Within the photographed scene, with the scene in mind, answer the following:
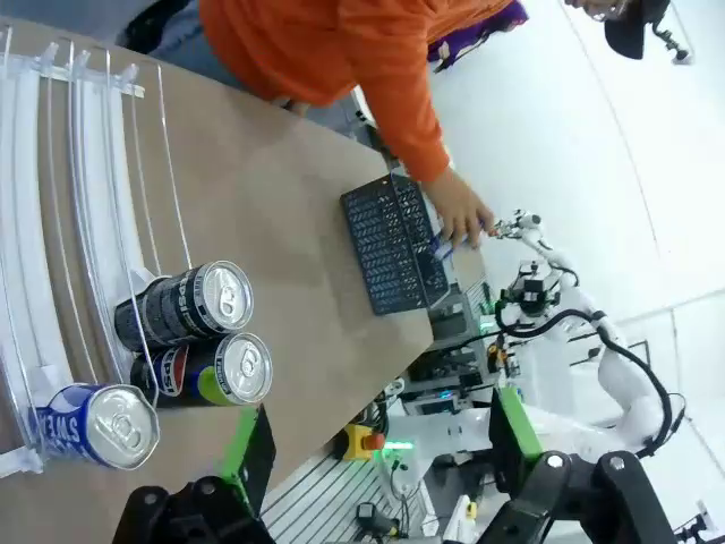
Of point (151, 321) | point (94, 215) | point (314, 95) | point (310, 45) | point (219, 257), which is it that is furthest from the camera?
point (314, 95)

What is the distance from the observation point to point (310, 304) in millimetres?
673

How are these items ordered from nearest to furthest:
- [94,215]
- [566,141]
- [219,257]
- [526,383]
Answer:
[94,215]
[219,257]
[526,383]
[566,141]

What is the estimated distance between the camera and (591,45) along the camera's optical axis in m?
3.210

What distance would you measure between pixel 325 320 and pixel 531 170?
377.6 cm

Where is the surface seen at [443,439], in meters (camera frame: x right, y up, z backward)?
(0.182, -0.363, -0.967)

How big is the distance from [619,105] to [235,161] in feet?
13.601

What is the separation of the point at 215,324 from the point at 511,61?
4393 mm

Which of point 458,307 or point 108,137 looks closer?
point 108,137

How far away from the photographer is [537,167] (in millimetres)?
3775

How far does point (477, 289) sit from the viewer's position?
10.702ft

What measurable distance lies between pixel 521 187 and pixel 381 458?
3.590 metres

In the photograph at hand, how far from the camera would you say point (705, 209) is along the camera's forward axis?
3.090m

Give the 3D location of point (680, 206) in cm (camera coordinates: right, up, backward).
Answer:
(310.1, 86.9, -321.6)

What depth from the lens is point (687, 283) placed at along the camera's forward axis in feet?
10.881

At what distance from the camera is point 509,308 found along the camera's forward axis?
1051 mm

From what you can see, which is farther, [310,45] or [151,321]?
[310,45]

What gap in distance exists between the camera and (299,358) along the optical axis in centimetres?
60.8

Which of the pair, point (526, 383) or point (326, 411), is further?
point (526, 383)

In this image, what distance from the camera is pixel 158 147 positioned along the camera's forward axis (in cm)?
43.3

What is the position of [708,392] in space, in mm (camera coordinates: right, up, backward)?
(3652, -1070, -3257)

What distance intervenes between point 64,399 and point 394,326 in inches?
31.50

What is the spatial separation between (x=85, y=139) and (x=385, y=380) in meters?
0.707
